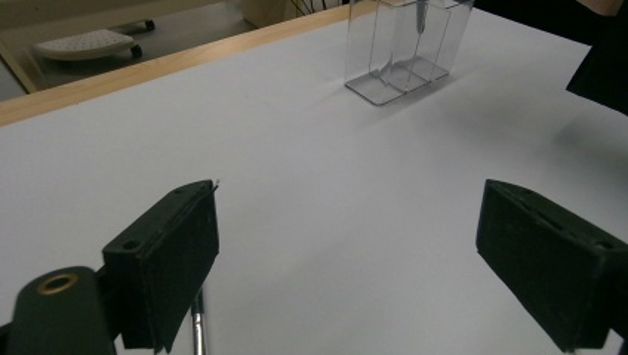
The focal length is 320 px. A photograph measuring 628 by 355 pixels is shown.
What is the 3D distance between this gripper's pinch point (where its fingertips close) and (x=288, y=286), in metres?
0.112

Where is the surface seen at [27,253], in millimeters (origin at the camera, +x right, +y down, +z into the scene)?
(-193, 53, 215)

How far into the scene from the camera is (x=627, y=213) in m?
0.243

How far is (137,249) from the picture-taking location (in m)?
0.061

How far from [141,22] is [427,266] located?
2180 millimetres

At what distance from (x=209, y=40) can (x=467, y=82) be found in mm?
1698

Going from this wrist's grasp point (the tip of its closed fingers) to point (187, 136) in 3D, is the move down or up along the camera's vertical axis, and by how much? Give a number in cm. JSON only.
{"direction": "up", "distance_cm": 4.4}

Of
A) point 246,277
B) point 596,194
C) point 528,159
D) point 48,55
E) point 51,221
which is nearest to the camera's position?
point 246,277

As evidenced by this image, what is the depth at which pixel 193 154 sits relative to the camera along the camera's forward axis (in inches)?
11.25

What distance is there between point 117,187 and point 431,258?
9.70 inches

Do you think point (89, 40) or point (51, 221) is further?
point (89, 40)

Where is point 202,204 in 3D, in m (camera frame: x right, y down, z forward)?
(-0.030, 0.008, 0.087)

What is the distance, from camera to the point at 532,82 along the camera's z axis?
1.245 feet

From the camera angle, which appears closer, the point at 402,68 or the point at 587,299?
the point at 587,299

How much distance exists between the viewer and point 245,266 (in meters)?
0.211

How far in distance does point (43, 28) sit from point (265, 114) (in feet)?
4.031

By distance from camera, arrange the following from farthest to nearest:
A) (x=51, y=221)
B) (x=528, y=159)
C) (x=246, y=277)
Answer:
1. (x=528, y=159)
2. (x=51, y=221)
3. (x=246, y=277)

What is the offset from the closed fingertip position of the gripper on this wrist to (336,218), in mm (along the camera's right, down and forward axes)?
(7, 25, 126)

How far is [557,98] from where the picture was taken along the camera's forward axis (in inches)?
13.96

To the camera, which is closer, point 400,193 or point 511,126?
point 400,193

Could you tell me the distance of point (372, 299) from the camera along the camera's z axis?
0.196 m

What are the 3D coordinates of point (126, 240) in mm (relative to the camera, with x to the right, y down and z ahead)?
(-37, 13, 64)

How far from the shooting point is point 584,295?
2.44 inches

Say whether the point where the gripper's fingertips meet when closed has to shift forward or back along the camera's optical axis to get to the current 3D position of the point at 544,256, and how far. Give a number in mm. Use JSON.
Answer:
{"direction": "back", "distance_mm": 41}

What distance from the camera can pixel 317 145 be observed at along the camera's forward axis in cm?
29.5

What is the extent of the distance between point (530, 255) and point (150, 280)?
0.277ft

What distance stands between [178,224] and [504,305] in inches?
7.97
